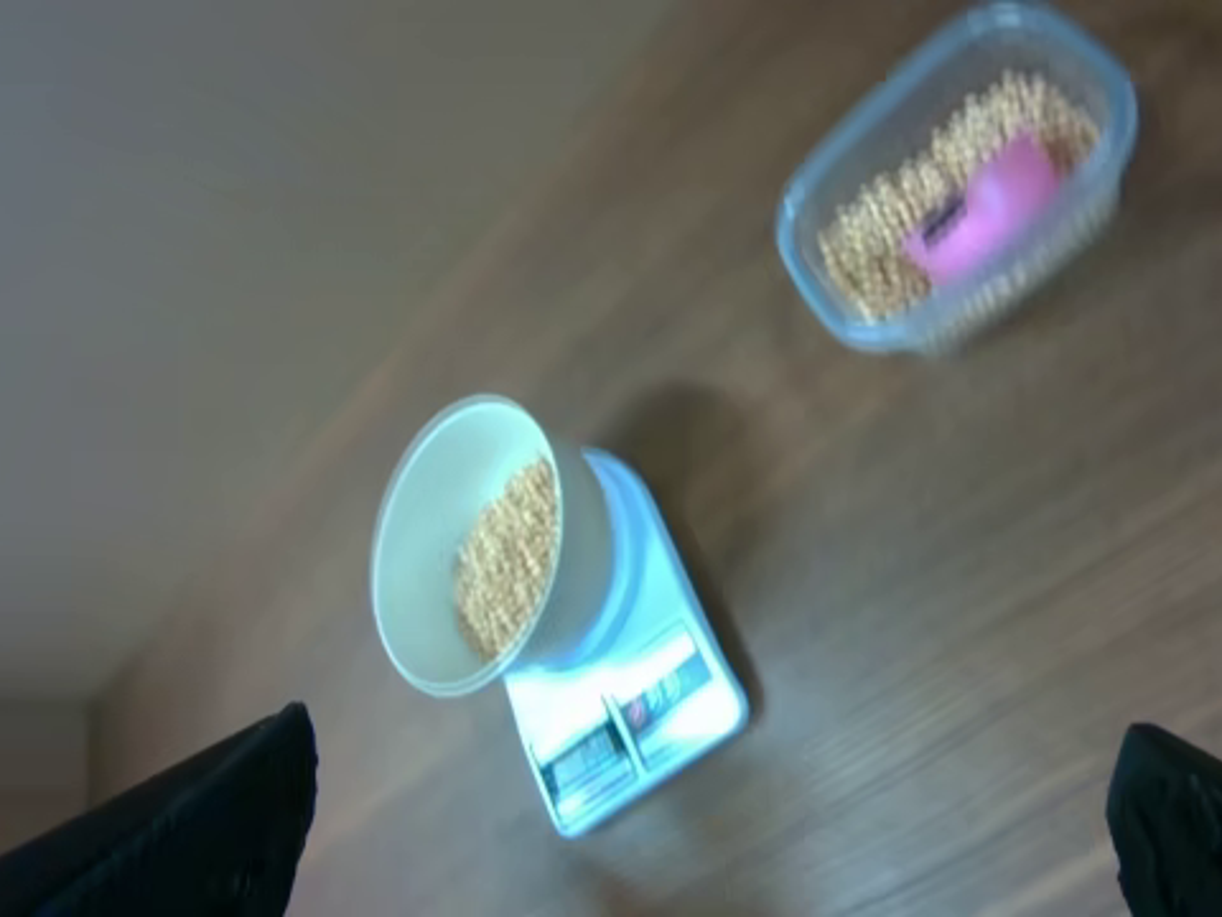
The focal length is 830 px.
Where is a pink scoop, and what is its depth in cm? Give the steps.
Position in the image: (968, 230)
Endpoints: (966, 192), (1010, 237)
Size in pixels = √((1010 - 966)² + (237 - 192)²) = 63 px
Actual size ≈ 2.7 cm
Depth = focal length · actual size / size in pixels = 830 · 2.7 / 63 = 35.6 cm
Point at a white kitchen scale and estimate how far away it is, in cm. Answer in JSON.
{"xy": [625, 711], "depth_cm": 47.3}
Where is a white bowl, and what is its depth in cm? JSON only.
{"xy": [482, 436], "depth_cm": 50.8}
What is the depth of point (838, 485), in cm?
44.8
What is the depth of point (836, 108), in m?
0.513
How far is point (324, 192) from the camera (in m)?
0.635
